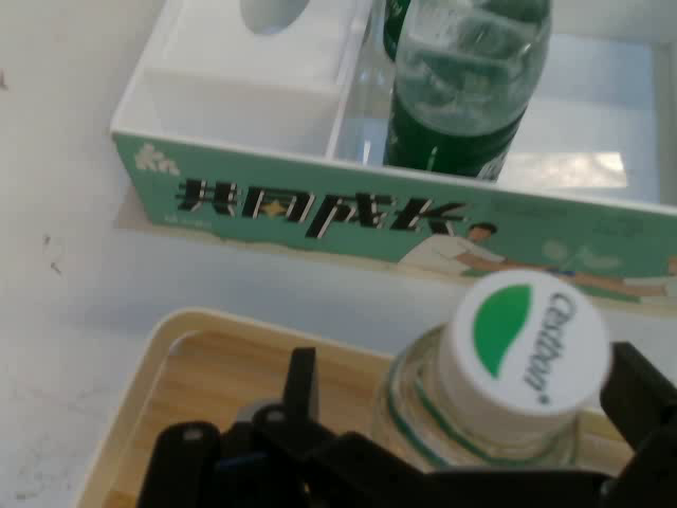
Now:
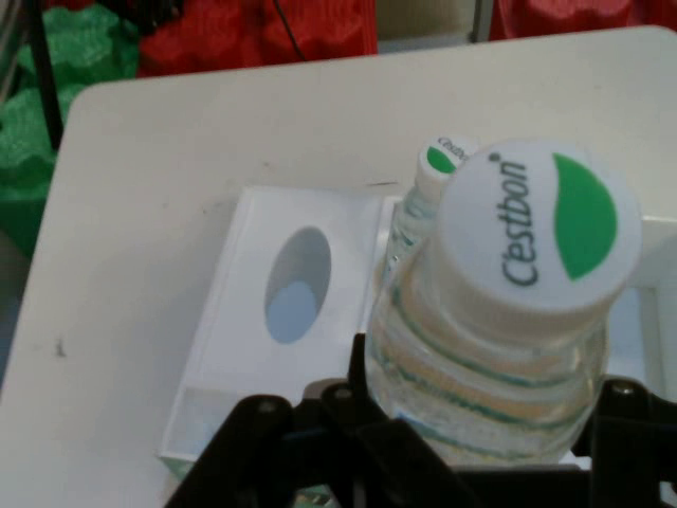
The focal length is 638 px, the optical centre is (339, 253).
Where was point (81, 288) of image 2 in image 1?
[26, 22]
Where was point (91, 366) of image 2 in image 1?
[35, 97]
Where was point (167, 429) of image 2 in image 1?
[121, 106]
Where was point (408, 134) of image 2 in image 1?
out of view
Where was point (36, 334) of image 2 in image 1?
out of view
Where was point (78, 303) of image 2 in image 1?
[22, 36]
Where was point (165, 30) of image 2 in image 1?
out of view
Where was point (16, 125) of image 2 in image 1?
out of view
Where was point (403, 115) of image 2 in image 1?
out of view
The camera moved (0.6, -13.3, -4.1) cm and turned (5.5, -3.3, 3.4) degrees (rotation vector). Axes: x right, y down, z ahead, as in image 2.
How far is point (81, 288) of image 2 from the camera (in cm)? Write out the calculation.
Match in image 1: (26, 22)
Lens distortion: small
Corrected for the turn = (26, 22) rotated by (-5.5, 3.3, -3.4) degrees = (68, 111)
Parallax in y = 111 − 288 = -177 px
Pixels from centre = 111 − 253 = -142 px
Depth = (focal length × move down − pixels from centre × move ahead) ÷ parallax = (638 × (-13.3) − (-142) × (-4.1)) ÷ (-177) = (-8485.4 − 582.2) ÷ (-177) = -9067.6 ÷ (-177) = 51.2 cm
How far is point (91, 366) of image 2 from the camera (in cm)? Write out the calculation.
Match in image 1: (35, 97)
Lens distortion: small
Corrected for the turn = (35, 97) rotated by (-5.5, 3.3, -3.4) degrees = (77, 180)
Parallax in y = 180 − 366 = -186 px
Pixels from centre = 180 − 253 = -73 px
Depth = (focal length × move down − pixels from centre × move ahead) ÷ parallax = (638 × (-13.3) − (-73) × (-4.1)) ÷ (-186) = (-8485.4 − 299.3) ÷ (-186) = -8784.7 ÷ (-186) = 47.2 cm
